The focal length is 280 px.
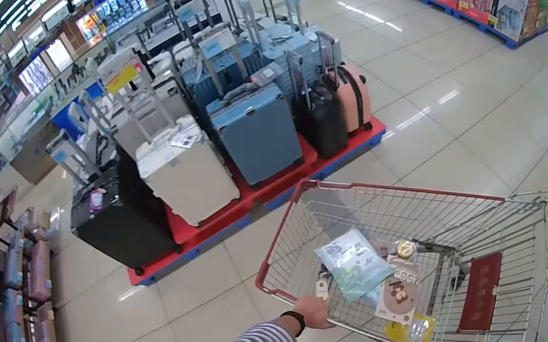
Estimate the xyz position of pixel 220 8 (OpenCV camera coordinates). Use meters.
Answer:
(-0.715, -1.915, 2.951)

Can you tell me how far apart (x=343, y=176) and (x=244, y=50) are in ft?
3.232

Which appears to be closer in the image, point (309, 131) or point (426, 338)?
point (426, 338)

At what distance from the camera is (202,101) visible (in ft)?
4.367

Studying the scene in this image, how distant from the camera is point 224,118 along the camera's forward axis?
1.228 metres

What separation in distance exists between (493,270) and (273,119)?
1.076m

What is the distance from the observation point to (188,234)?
5.274 ft

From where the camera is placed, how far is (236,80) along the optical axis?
1.431m

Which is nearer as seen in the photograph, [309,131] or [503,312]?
[503,312]

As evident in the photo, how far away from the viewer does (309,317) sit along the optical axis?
2.100 feet

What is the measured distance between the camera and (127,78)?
1.035m

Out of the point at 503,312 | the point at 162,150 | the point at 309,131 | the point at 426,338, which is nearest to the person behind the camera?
the point at 503,312

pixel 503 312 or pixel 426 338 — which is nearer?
pixel 503 312

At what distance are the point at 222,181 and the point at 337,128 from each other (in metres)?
0.758

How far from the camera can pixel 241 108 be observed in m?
1.226

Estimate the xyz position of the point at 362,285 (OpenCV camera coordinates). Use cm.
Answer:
(29.9, 40.6, 90.3)

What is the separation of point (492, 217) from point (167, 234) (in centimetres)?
159.9

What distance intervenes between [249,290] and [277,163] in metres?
0.779

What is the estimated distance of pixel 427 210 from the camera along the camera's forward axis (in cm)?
82.9

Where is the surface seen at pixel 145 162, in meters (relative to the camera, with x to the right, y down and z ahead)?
(-0.581, -0.037, 1.180)

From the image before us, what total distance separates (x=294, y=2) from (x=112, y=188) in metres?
1.407

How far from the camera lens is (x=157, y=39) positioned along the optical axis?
283.0cm

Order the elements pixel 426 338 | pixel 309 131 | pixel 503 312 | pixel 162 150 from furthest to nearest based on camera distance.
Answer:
1. pixel 309 131
2. pixel 162 150
3. pixel 426 338
4. pixel 503 312
